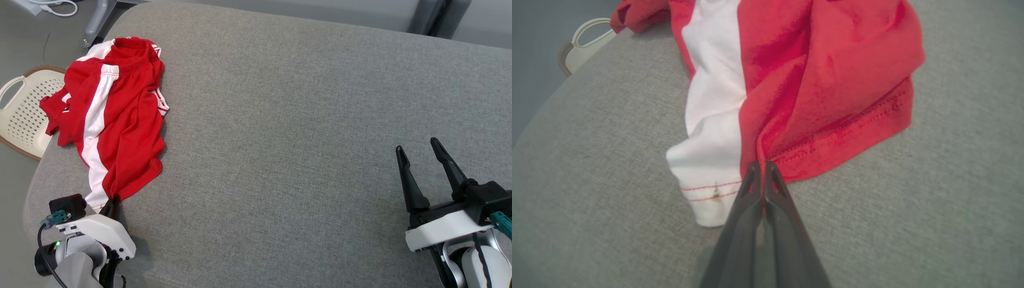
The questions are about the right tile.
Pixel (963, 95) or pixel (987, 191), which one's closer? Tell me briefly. Out of pixel (987, 191) and pixel (963, 95), closest to the camera is pixel (987, 191).
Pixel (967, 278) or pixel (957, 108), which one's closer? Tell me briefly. Out of pixel (957, 108) and pixel (967, 278), closest to the camera is pixel (967, 278).
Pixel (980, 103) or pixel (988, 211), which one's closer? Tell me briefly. Out of pixel (988, 211) and pixel (980, 103), closest to the camera is pixel (988, 211).
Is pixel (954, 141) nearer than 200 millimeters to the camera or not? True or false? true
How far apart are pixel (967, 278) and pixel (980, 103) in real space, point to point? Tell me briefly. Taking depth into account, pixel (967, 278) and pixel (980, 103) are 105 millimeters apart.
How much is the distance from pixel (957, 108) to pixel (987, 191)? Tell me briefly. The actual distance between pixel (957, 108) and pixel (987, 191) is close to 50 millimeters.
